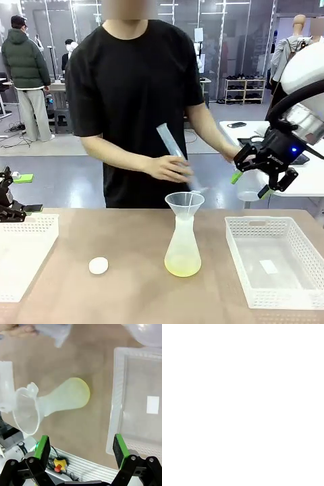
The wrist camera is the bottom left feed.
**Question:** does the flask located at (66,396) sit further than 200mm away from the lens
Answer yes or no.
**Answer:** yes

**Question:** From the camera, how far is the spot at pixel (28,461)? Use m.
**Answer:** 0.094m

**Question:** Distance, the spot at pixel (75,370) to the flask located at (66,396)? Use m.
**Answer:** 0.124m

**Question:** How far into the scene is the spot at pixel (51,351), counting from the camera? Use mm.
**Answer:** 418mm

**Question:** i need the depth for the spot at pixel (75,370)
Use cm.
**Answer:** 39.6cm

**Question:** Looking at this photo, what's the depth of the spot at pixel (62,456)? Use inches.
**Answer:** 31.1in

